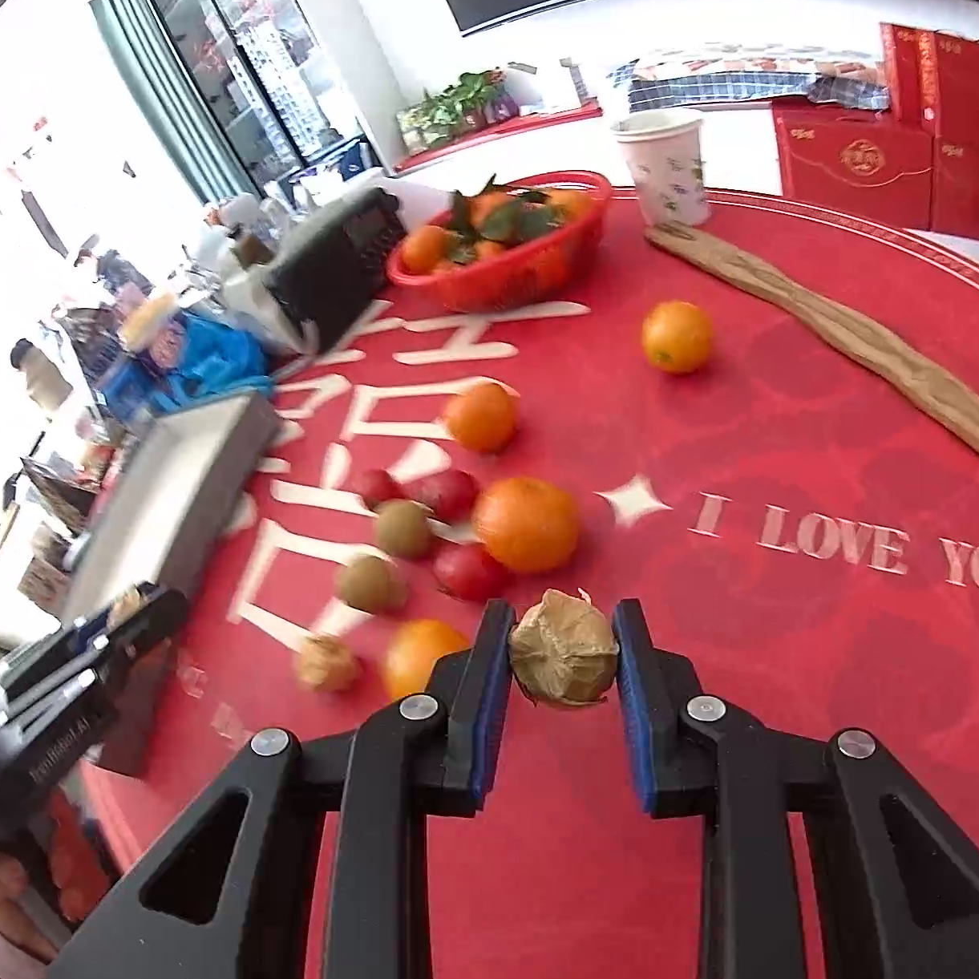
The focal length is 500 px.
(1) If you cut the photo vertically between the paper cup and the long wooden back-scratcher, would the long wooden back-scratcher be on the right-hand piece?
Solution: yes
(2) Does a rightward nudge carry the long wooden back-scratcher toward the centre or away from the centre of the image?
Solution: away from the centre
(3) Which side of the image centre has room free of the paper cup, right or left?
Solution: left
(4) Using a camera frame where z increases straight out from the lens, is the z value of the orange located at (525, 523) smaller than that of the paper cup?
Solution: yes
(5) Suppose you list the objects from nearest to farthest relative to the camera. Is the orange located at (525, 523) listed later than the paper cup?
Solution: no
